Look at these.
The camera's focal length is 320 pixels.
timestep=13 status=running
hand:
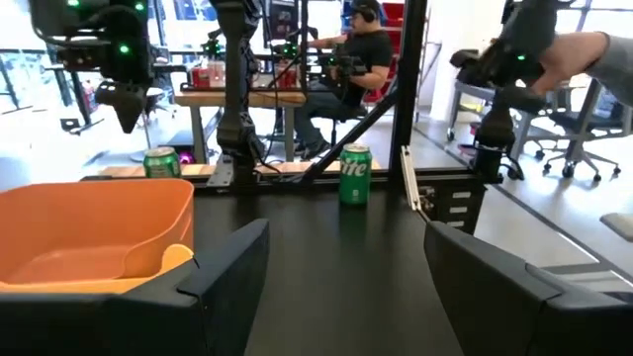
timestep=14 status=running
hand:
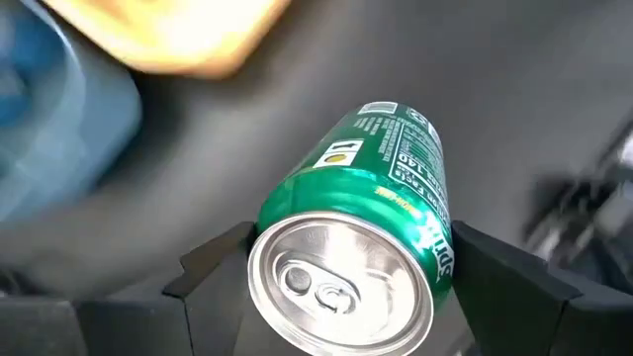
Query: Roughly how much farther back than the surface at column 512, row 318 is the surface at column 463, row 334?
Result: The surface at column 463, row 334 sits 304 mm further back.
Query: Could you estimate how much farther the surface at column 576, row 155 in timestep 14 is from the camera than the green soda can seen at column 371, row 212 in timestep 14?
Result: 262 mm behind.
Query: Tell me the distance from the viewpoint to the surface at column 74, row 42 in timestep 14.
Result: It's roughly 210 mm from the lens.
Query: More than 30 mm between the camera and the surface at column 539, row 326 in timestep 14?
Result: yes
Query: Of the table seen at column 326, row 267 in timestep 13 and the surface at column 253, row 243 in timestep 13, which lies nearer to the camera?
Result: The surface at column 253, row 243 in timestep 13 is nearer.
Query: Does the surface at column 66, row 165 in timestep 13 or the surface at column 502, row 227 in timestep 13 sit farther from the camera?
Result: The surface at column 66, row 165 in timestep 13 is deeper.
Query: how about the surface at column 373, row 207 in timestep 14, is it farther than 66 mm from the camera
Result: yes
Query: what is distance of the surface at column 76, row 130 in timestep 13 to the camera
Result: The camera is 3438 mm from the surface at column 76, row 130 in timestep 13.
